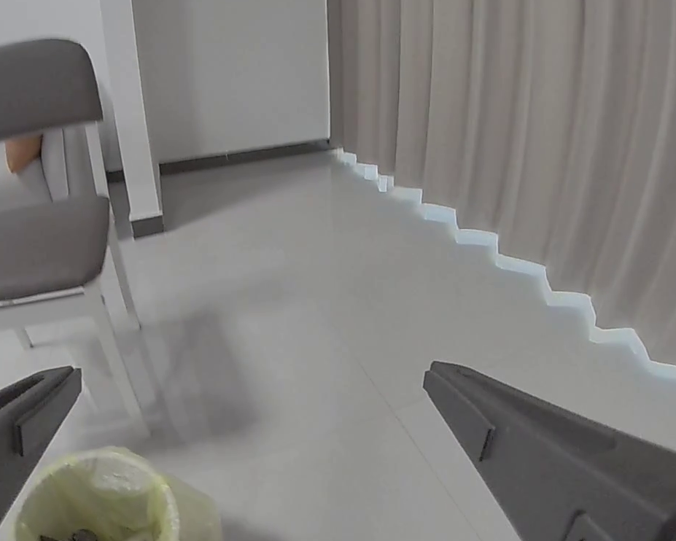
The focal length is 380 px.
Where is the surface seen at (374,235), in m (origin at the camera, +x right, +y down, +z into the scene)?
(0.146, -0.134, 1.529)

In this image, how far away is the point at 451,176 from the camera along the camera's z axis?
1.565m

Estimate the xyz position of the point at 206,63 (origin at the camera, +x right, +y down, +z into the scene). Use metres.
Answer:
(-0.705, -1.142, 1.807)

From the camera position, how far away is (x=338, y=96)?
216.6cm

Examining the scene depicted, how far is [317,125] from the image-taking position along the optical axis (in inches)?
91.22

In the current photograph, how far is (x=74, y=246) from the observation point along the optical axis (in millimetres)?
531

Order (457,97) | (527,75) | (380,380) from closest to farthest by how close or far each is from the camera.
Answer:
(380,380) < (527,75) < (457,97)

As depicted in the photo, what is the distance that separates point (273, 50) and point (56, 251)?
6.246ft

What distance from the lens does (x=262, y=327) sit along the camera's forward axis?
3.502 feet

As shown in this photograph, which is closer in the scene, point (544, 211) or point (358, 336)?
point (358, 336)

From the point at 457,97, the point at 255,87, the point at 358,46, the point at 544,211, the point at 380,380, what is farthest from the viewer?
the point at 255,87

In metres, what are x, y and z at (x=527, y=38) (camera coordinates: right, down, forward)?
(0.627, -0.671, 1.006)

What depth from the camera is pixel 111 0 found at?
0.922m

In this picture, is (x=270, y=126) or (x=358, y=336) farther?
(x=270, y=126)

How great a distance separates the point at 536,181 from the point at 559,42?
43.1 cm

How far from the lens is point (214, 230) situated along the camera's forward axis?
1531 millimetres

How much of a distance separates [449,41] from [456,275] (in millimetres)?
873

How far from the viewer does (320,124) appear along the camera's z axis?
91.32 inches

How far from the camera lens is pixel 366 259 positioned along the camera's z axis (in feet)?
4.545

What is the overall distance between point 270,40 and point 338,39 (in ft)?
1.337

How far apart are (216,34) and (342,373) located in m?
1.858

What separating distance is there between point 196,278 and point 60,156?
2.216ft

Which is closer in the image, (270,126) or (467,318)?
(467,318)
